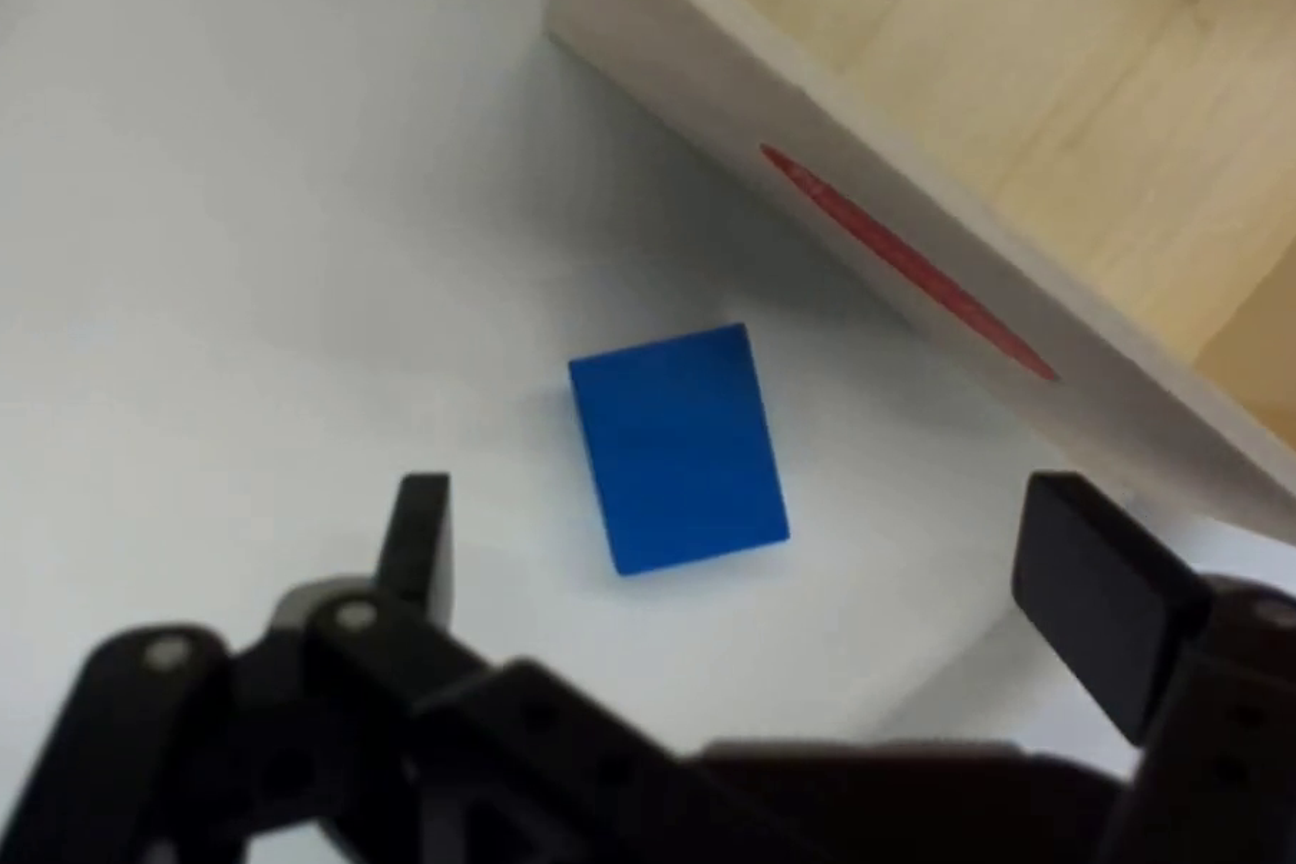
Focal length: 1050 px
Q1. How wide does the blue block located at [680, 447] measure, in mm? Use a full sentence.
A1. Width-wise, the blue block located at [680, 447] comes in at 30 mm.

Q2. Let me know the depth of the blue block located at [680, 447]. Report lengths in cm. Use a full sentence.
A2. The camera is separated from the blue block located at [680, 447] by 17.2 cm.

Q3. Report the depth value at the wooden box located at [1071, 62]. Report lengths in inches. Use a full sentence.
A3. The wooden box located at [1071, 62] is at a depth of 7.1 in.

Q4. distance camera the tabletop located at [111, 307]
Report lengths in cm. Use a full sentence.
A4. Seen from the camera, the tabletop located at [111, 307] lies at a depth of 18.3 cm.

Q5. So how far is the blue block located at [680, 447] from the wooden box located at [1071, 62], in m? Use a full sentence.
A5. The direct distance between the blue block located at [680, 447] and the wooden box located at [1071, 62] works out to 0.095 m.

